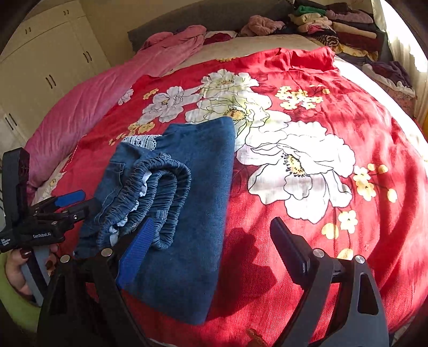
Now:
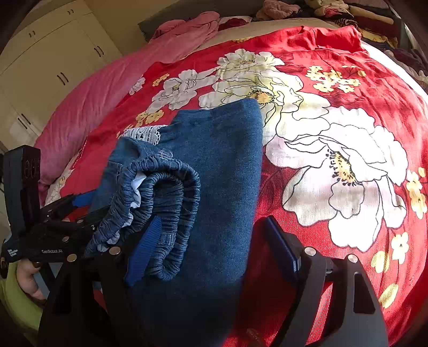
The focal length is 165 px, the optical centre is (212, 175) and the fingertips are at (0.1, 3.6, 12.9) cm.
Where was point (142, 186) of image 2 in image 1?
[150, 179]
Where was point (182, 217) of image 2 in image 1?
[174, 201]
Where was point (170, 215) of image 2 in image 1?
[165, 199]
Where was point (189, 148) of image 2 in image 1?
[180, 153]
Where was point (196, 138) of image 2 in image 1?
[185, 145]
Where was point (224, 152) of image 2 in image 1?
[206, 155]
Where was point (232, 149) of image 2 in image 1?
[213, 153]
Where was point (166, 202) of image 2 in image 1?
[163, 191]
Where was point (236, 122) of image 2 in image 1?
[216, 134]
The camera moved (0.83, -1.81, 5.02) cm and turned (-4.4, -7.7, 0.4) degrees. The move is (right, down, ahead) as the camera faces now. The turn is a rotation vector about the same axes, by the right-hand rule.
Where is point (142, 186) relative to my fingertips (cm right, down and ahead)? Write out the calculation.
Same point in image 1: (150, 179)
Lens distortion: small
With the camera's turn undone = (150, 179) rotated by (4.4, 7.7, -0.4) degrees = (174, 167)
Parallax in x = 174 - 142 = 32 px
Pixels from centre = 174 - 212 = -38 px
Depth = (focal length * move right - pixels from centre * move ahead) / parallax = (165 * 0.83 - (-38) * 5.02) / 32 = (136.95 - (-190.76)) / 32 = 327.71 / 32 = 10.2 cm
Right of the camera: about -4.6 cm
Down from the camera: about 0.7 cm
From the fingertips = (right, down, depth) - fingertips = (-4.6, 0.7, 10.2) - (0.1, 3.6, 12.9) = (-4.7, -2.9, -2.7) cm
Is that point where the fingertips would close? no
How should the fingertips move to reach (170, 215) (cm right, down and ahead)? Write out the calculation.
Same point in image 1: (165, 199)
Lens distortion: small
With the camera's turn undone = (165, 199) rotated by (4.4, 7.7, -0.4) degrees = (189, 186)
Parallax in y = 186 - 215 = -29 px
Pixels from centre = 186 - 175 = 11 px
Depth = (focal length * move down - pixels from centre * move ahead) / parallax = (165 * (-1.81) - 11 * 5.02) / (-29) = (-298.65 - 55.22) / (-29) = -353.87 / (-29) = 12.2 cm
Right of the camera: about -3.2 cm
Down from the camera: about 3.1 cm
From the fingertips = (right, down, depth) - fingertips = (-3.2, 3.1, 12.2) - (0.1, 3.6, 12.9) = (-3.3, -0.5, -0.7) cm
Is that point where the fingertips would close? maybe
